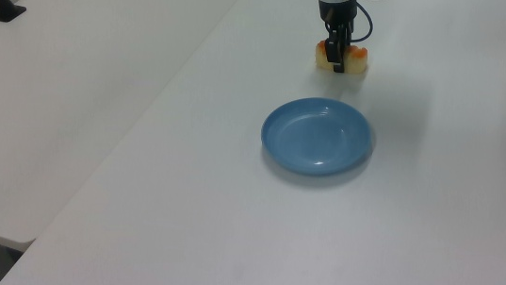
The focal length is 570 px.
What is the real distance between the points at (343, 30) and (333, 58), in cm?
6.1
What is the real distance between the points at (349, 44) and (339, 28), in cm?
10.9
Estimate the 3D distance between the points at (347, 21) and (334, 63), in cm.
10.5
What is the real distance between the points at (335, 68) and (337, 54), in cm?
6.2
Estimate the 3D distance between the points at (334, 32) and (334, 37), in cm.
1.3
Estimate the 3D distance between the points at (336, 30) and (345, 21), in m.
0.03
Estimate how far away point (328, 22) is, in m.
1.13
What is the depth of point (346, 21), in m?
1.12
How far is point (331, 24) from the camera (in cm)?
113.3
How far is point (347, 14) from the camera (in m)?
1.12
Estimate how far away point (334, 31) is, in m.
1.14
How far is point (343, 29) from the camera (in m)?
1.16
